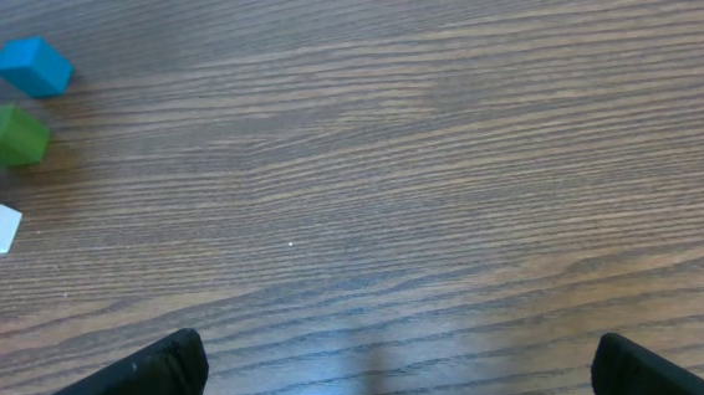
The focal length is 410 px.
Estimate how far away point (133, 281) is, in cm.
21.7
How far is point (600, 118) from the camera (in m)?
0.22
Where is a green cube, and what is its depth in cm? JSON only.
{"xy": [23, 131], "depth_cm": 25.3}
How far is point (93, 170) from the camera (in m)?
0.25
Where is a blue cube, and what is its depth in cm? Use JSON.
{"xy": [34, 67], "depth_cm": 27.3}
